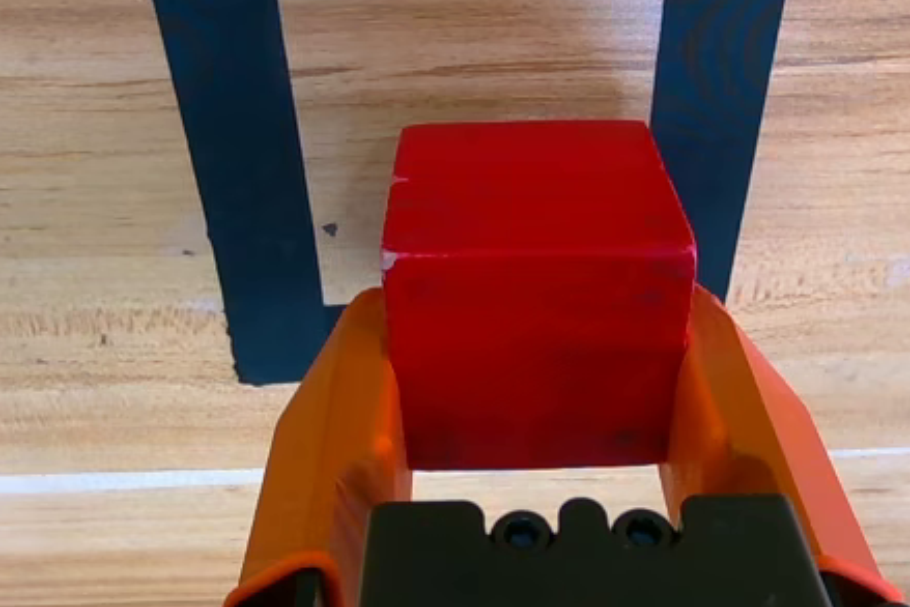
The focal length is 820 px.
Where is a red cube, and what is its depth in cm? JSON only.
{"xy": [535, 239], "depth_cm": 10.5}
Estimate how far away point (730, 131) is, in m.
0.146
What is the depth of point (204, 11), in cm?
13.1
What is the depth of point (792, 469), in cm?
9.5
